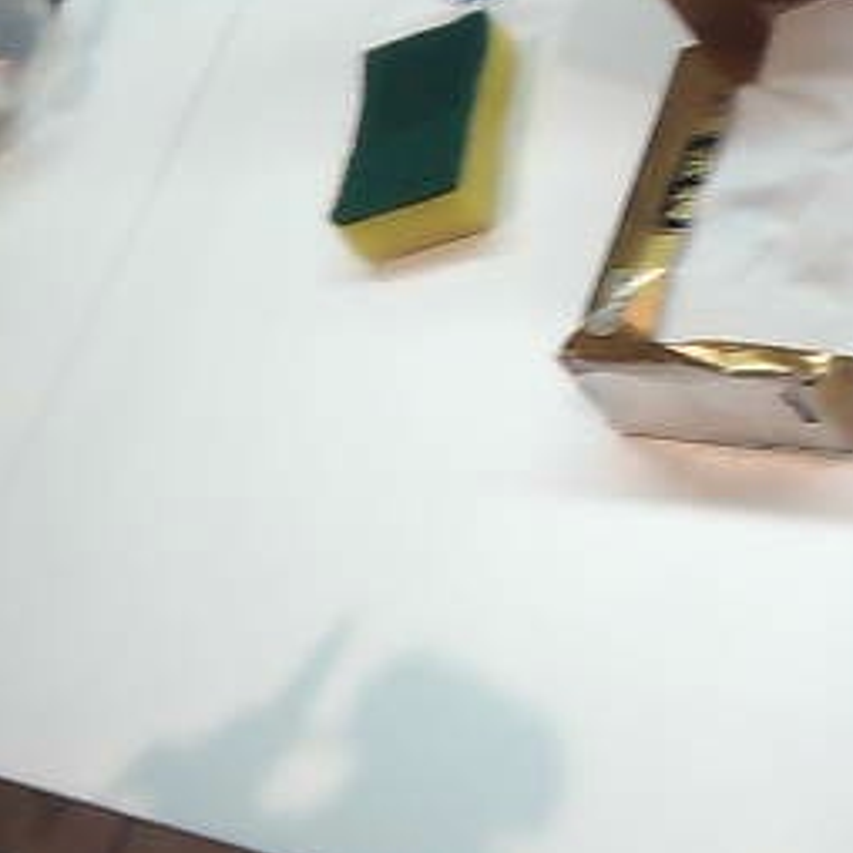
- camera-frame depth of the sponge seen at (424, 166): 664 mm
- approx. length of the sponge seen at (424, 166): 108 mm
